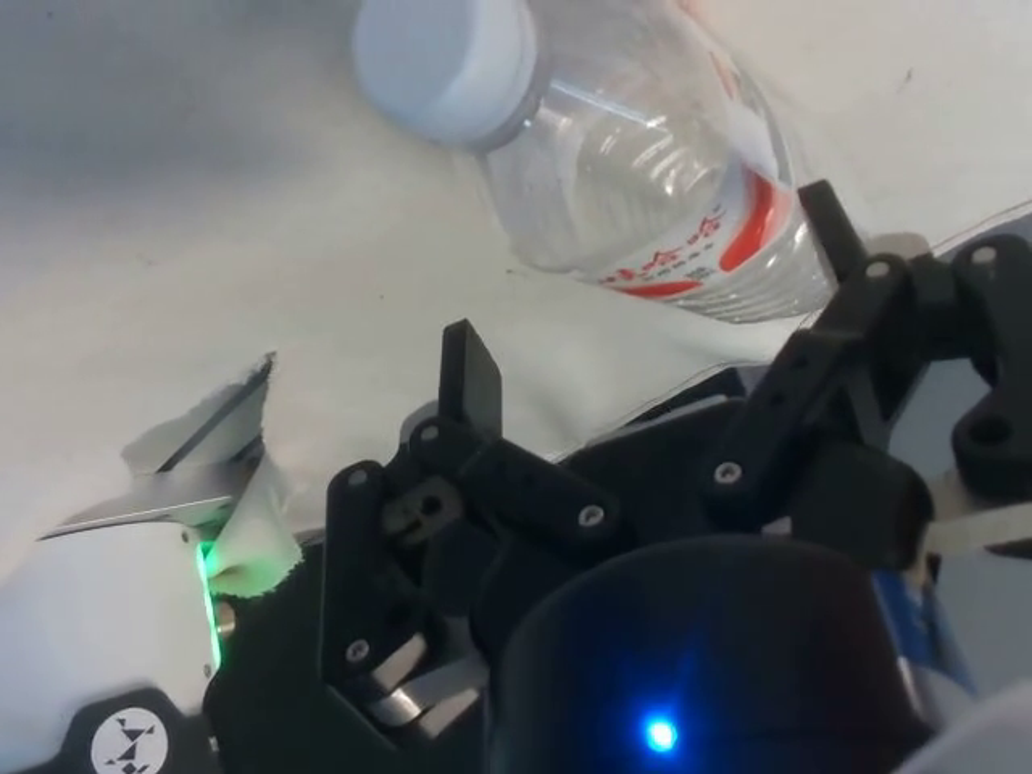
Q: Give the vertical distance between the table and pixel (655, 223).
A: Its height is 2.4 inches.
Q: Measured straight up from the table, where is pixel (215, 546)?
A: Its height is 1.2 inches.
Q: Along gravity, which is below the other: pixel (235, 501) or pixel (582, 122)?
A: It's pixel (235, 501).
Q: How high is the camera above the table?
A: The camera is at 5.4 inches.
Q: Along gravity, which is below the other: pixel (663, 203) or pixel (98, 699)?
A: It's pixel (663, 203).
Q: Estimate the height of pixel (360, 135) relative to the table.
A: Its height is 0.0 inches.
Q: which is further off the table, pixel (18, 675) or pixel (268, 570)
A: It's pixel (18, 675).
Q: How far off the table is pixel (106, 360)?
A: Its height is 0.0 inches.
